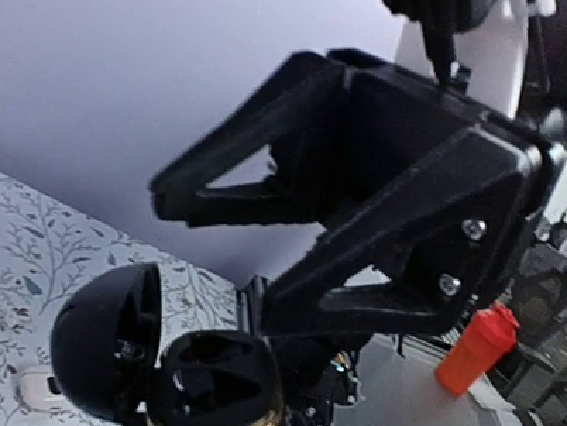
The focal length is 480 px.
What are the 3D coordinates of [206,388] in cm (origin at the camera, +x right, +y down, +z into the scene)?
(-1.3, 3.1, 8.1)

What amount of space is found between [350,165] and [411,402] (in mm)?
627

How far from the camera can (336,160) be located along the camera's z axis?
0.616ft

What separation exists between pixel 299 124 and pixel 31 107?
0.629 meters

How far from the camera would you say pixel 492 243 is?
0.433 ft

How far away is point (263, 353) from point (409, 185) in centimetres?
5.6

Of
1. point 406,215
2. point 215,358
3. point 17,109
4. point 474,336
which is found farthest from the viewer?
point 474,336

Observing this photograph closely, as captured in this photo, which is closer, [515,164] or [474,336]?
[515,164]

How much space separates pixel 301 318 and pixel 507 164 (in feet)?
0.222

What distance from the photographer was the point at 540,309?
1.988 meters

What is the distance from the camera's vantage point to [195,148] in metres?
0.142

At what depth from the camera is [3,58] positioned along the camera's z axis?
61.0 cm

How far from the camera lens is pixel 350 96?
0.557 ft

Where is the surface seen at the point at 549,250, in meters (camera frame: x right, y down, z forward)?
(0.497, 0.073, 0.807)

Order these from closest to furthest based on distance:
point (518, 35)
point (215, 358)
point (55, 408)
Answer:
point (215, 358) < point (518, 35) < point (55, 408)

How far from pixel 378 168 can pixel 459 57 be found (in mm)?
51

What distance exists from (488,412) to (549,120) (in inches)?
30.57

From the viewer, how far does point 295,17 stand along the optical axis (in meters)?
0.645

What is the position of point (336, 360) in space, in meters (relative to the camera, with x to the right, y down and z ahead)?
(0.081, 0.215, 0.682)

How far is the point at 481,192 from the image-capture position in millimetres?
117

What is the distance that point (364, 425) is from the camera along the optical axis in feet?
1.928

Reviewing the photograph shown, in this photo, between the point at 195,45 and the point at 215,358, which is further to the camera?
the point at 195,45

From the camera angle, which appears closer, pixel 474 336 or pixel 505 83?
pixel 505 83
